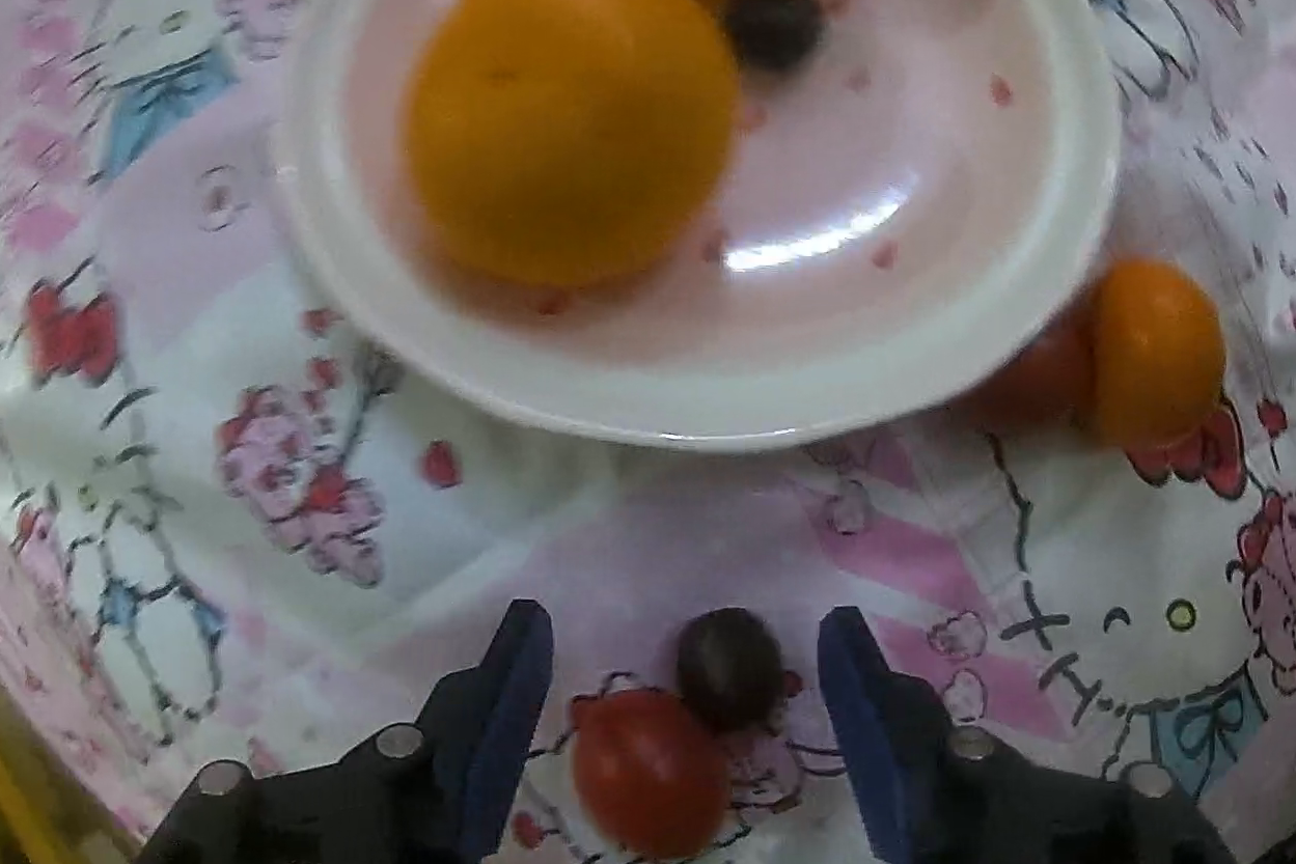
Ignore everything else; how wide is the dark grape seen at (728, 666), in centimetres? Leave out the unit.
2
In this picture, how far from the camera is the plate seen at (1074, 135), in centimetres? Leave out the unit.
11
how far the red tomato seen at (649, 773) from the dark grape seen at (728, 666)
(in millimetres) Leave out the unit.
27
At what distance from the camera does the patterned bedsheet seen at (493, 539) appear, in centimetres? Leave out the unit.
13
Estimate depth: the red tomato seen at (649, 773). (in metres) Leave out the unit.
0.11
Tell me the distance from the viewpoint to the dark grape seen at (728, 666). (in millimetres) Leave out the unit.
124
